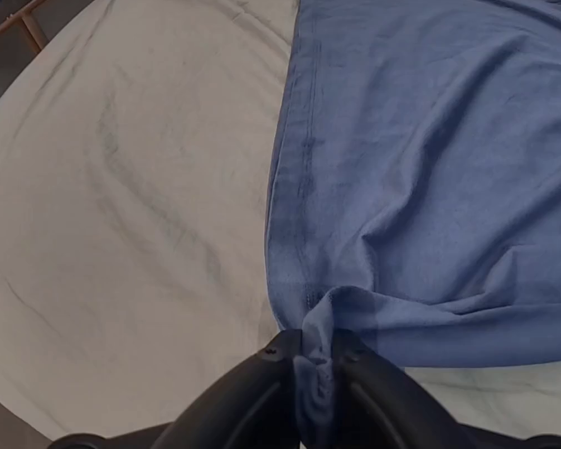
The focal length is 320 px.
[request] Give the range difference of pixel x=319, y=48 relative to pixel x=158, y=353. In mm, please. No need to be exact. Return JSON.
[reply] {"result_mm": 106}
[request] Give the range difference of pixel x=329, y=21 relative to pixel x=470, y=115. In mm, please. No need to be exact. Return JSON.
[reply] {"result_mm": 107}
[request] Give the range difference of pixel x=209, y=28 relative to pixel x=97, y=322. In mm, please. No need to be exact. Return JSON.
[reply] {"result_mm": 169}
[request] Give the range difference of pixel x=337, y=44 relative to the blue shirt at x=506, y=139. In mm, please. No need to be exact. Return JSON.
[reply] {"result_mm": 96}
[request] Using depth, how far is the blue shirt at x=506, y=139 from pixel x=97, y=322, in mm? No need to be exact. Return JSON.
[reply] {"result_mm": 333}
